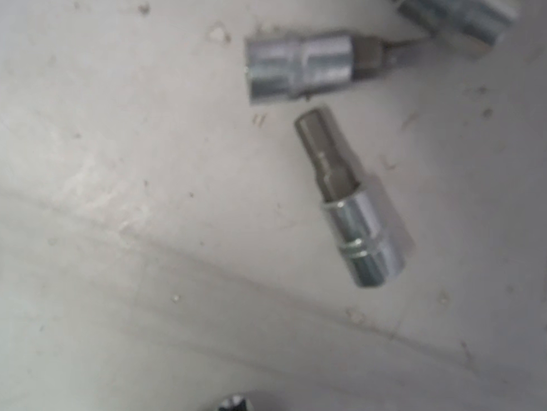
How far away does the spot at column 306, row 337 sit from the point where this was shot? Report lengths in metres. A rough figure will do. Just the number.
0.09
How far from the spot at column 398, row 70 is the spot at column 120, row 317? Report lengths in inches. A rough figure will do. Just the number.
3
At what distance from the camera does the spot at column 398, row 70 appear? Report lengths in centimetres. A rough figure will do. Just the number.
8
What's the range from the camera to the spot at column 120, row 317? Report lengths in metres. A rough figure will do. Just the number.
0.08
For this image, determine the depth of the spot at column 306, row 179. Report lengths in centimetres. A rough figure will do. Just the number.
8
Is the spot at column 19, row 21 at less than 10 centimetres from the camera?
yes
